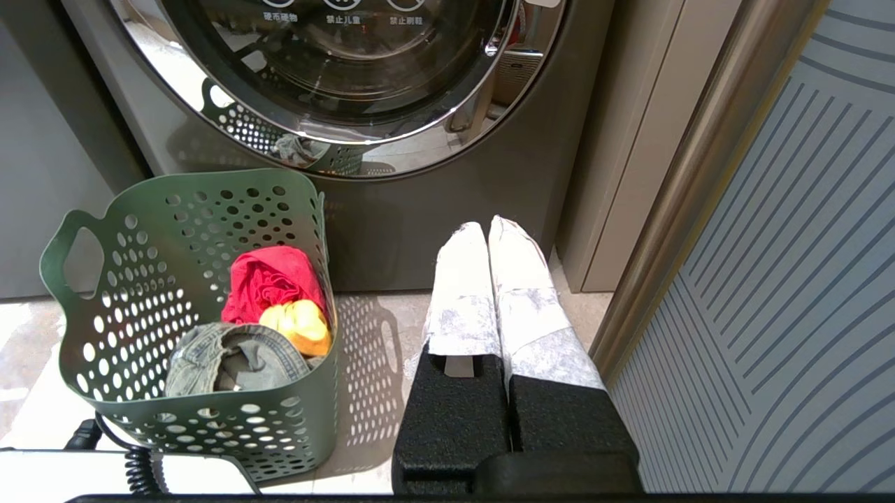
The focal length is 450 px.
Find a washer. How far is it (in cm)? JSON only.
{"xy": [414, 98], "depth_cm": 60.4}
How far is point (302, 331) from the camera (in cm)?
68.5
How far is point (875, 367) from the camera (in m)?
0.22
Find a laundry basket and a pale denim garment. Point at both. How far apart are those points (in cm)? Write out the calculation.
Laundry basket: pixel (184, 221), depth ≈ 67.8 cm
Pale denim garment: pixel (231, 357), depth ≈ 60.3 cm
Offset in the image plane ≈ 21.6 cm
Depth offset = 67.8 - 60.3 = 7.5 cm
Total distance = sqrt(offset in the image plane^2 + depth offset^2) = sqrt(21.6^2 + 7.5^2) = 22.9 cm
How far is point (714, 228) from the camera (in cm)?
33.3
